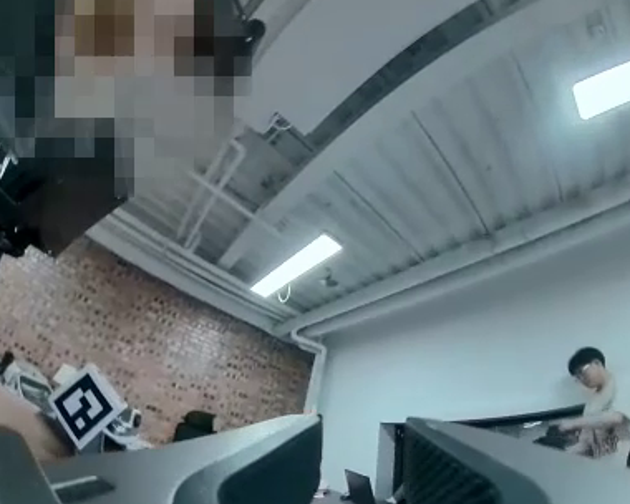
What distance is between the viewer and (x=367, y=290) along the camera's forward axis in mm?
2283

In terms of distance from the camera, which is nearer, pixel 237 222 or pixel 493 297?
pixel 493 297

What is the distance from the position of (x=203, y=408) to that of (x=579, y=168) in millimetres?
3975

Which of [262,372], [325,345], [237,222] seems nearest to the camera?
[237,222]

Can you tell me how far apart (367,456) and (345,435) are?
0.361 meters

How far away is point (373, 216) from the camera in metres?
2.112

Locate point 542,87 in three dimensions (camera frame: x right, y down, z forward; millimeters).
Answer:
(1295, -1074, 1008)

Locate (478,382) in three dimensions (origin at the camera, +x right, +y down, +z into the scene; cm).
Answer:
(127.5, 102.4, 153.7)

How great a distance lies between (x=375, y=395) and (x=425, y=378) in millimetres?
578

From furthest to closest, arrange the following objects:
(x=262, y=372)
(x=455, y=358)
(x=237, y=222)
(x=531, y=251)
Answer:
(x=262, y=372)
(x=237, y=222)
(x=455, y=358)
(x=531, y=251)

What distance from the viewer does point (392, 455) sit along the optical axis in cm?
182.6

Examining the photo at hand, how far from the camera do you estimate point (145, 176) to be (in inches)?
82.38

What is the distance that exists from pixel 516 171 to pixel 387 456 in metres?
2.702

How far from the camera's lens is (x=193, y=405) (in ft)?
7.155

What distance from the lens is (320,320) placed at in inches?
111.40

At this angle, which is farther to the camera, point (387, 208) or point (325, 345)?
point (325, 345)

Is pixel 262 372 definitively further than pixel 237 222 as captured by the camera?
Yes

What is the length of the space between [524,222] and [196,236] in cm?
278.3

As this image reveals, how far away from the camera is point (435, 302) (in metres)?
2.326

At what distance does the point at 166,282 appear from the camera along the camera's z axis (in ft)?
8.491

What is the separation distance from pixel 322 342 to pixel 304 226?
1.796 metres

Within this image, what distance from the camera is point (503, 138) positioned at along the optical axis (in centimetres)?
133.5

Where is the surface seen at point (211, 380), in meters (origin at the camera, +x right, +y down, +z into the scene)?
(-1.147, 1.320, 2.419)
